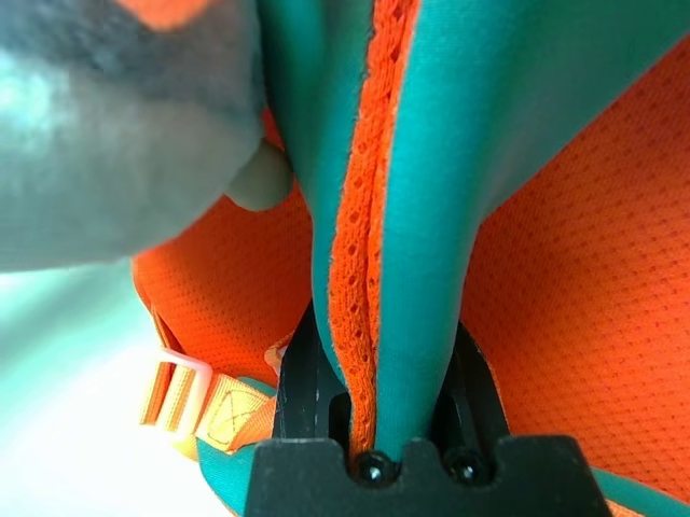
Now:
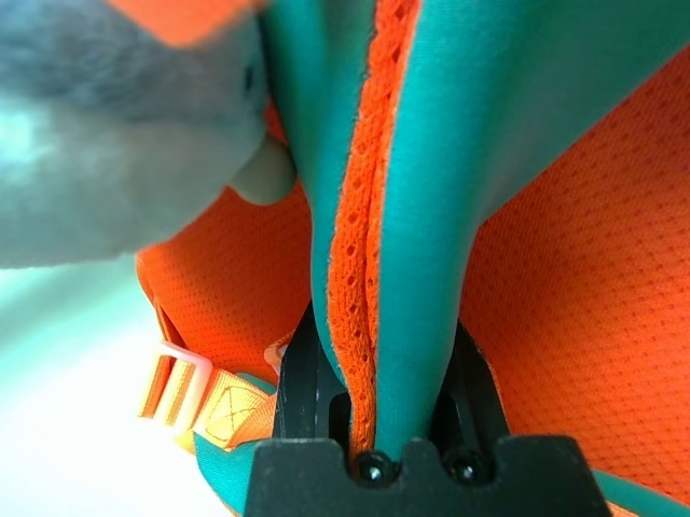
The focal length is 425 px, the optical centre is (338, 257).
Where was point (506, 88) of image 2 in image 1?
on the gripper
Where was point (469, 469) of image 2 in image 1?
on the gripper
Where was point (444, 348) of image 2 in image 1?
on the gripper
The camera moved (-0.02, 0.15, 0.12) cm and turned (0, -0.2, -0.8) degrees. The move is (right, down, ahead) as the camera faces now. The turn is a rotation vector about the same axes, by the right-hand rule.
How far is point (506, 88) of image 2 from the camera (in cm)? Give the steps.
In image 1: it moves with the camera, so can't triangulate
Depth: about 5.3 cm
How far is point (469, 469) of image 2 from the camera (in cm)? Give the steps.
In image 1: it moves with the camera, so can't triangulate
Depth: about 6.9 cm
